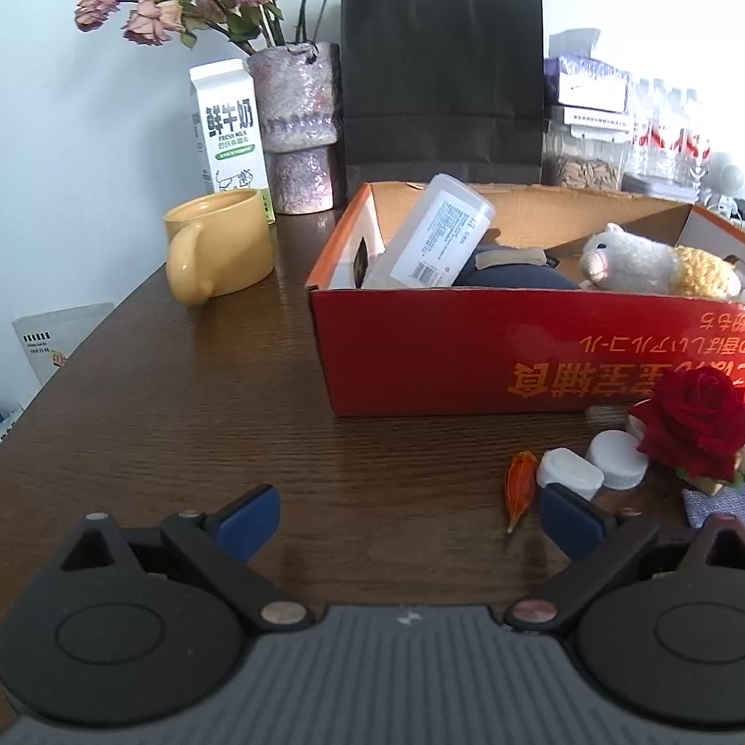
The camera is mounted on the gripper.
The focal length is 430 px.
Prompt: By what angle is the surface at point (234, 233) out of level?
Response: 88°

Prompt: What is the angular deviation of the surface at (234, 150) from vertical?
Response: 1°

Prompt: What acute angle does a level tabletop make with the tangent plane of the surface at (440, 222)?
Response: 65°

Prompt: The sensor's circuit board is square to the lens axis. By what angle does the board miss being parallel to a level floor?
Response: 54°

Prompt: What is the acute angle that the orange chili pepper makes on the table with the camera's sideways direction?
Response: 73°

